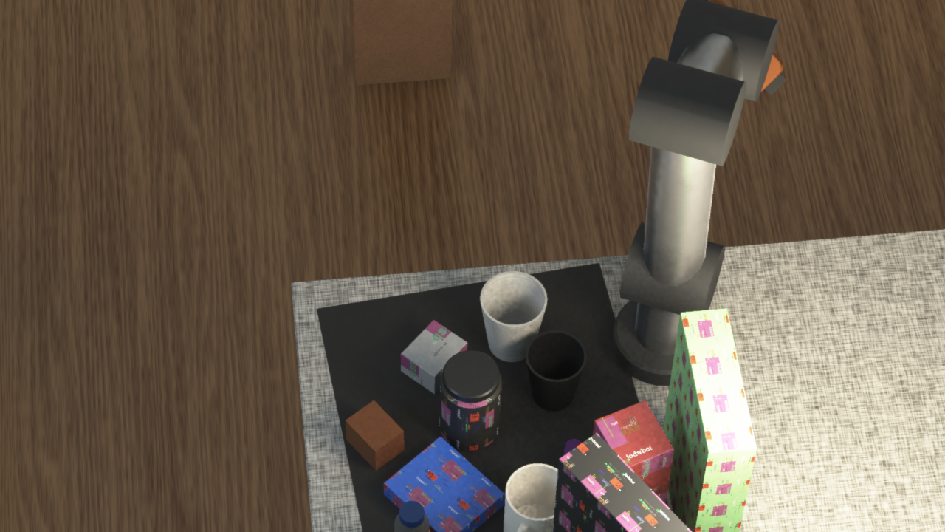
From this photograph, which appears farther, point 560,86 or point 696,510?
point 560,86

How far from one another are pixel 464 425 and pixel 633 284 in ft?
0.90

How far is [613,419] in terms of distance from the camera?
3075 millimetres

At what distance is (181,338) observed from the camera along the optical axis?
437.6 centimetres

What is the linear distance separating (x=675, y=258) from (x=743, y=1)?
176.5 cm

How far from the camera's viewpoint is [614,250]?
4.49 meters

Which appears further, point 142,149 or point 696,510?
point 142,149

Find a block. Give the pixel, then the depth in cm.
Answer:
[374,435], 324.6 cm

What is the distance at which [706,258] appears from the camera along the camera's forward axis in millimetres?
3199

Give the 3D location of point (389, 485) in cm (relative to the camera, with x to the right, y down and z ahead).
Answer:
(-10.3, 27.1, 322.6)

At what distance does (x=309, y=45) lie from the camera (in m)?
4.74

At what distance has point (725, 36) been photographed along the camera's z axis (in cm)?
297.0

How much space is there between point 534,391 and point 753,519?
1.040ft

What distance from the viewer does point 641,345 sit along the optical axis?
3342 millimetres

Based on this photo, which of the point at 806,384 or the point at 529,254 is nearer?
the point at 806,384

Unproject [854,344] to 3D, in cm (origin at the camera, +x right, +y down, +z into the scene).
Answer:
(49.6, 10.2, 339.1)

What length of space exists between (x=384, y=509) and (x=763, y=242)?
1446 millimetres

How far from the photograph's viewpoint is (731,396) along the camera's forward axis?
2.98m
